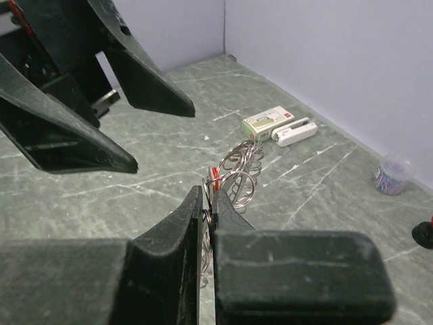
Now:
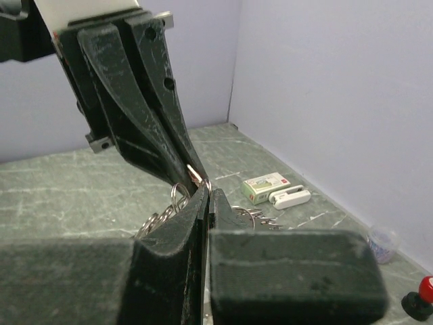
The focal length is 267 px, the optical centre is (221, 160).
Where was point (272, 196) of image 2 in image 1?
[275, 133]
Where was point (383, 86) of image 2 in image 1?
out of view
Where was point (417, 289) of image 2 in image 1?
[429, 219]
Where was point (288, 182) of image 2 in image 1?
[292, 116]
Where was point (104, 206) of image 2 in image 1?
hidden
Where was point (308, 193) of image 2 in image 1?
[315, 126]
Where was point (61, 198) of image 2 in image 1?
hidden
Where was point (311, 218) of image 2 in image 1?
[318, 152]
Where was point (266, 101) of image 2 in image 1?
[264, 22]
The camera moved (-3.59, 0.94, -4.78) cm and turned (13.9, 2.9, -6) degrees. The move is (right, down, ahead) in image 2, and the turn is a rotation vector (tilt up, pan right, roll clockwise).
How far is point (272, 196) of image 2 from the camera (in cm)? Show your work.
In image 1: (275, 133)
Lens distortion: small
Corrected for the turn = (275, 133) rotated by (-13.9, -2.9, 6) degrees = (260, 203)
Disparity in x = 260 - 272 = -12 px
Pixels from centre = 260 - 221 = 39 px
Depth = (focal length * move right - pixels from centre * move ahead) / disparity = (267 * (-3.59) - 39 * (-4.78)) / (-12) = (-958.53 - (-186.42)) / (-12) = -772.11 / (-12) = 64.3 cm
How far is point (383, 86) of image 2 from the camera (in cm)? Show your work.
In image 1: out of view, so can't triangulate
Depth: about 54.2 cm
